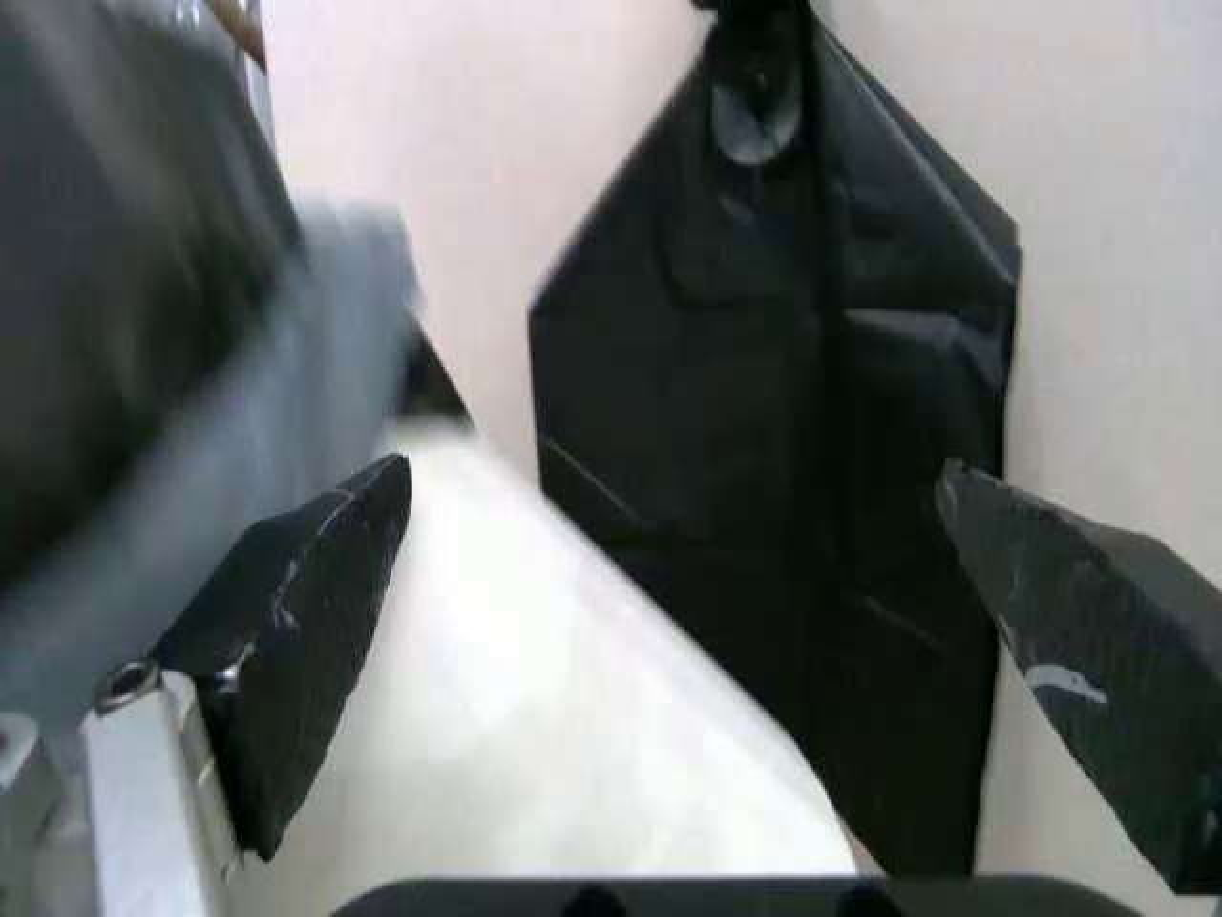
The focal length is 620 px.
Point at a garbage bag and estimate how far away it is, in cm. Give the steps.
Location: (774, 319)
Endpoints: (537, 419), (1002, 447)
Size in the image = sqrt((1002 - 537)^2 + (447 - 419)^2) = 466 px
Physical size ≈ 27.2 cm
Depth = focal length * physical size / size in the image = 620 * 27.2 / 466 = 36.2 cm
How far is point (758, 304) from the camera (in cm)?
37.5
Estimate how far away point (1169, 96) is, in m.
0.26
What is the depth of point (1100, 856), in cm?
31.2
